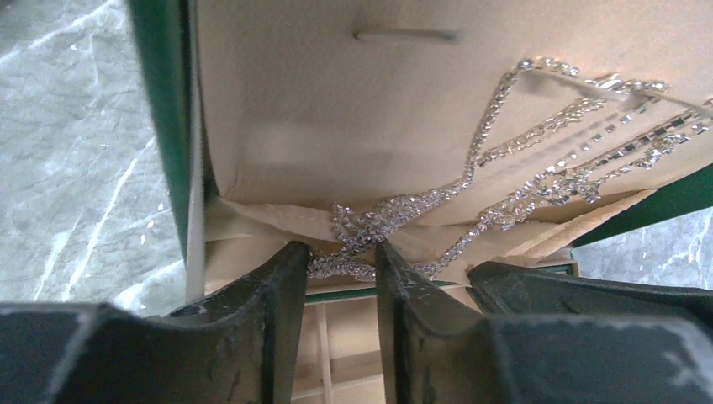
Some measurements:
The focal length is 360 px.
Which is nearer to the camera, would you say: pixel (220, 125) or pixel (578, 291)? -> Pixel (220, 125) sits closer.
Please estimate how far pixel (485, 97) lies from pixel (235, 201). -> ~7.8 cm
Hey, which is nearer the camera, pixel (302, 226) or pixel (485, 97)? -> Closer: pixel (485, 97)
How much distance separates the camera from pixel (237, 167)? -> 9.7 cm or so.
How far is pixel (402, 201) from where the picture was taken? -> Looks like 13.2 cm.
Find the distance between pixel (235, 201) and the camera. -> About 11.5 cm.
